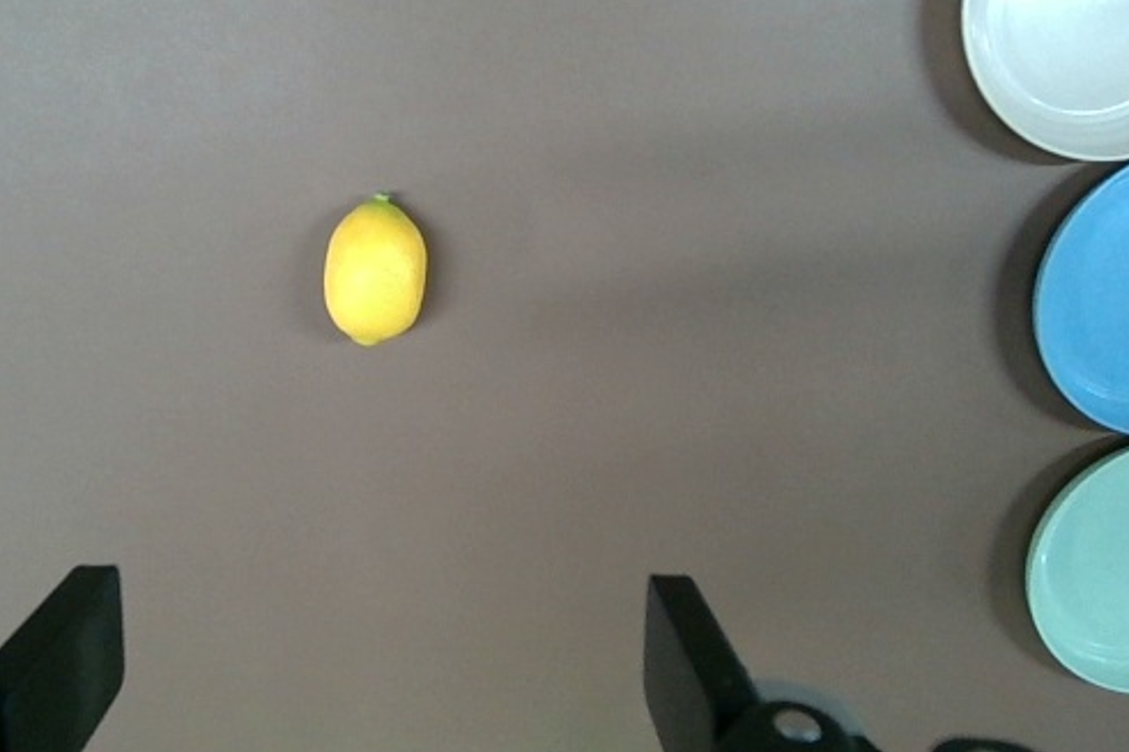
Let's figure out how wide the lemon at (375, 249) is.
5.9 cm
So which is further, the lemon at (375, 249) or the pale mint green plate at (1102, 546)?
the pale mint green plate
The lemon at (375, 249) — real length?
9.0 cm
